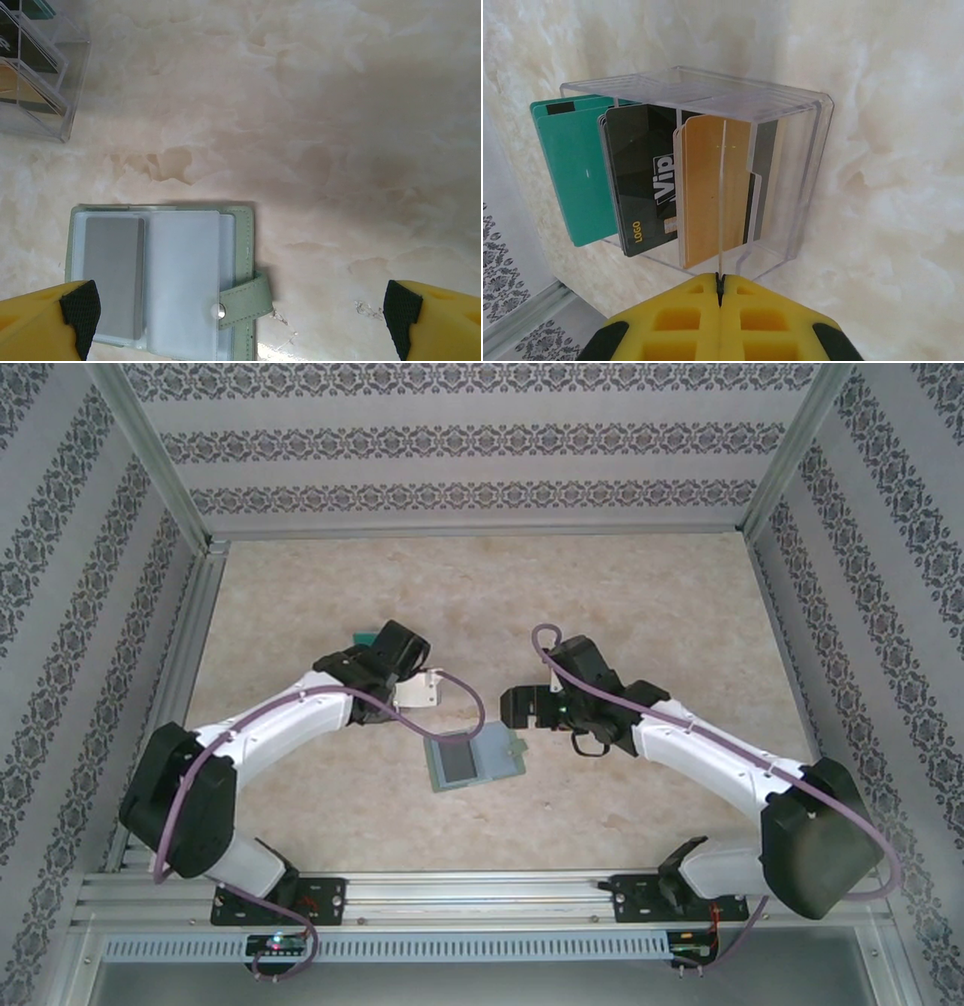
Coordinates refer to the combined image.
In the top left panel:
What's the planar correction from the current tool axis to the snap strap at (248, 299)? Use cm. Round it.
Answer:
0 centimeters right / 7 centimeters down.
To get my fingers lined up with the card holder at (188, 278), which way and how far do I move sideways? Use cm. Round it.
Answer:
4 centimeters left.
Tell me whether the jaws would still fall short of the snap strap at (248, 299) once pushed 14 centimeters along their axis. (yes/no)
Answer:
No.
Given the gripper's current pointing direction, how far ahead of the fingertips is the card holder at (188, 278)? Use cm. Round it.
Answer:
8 centimeters.
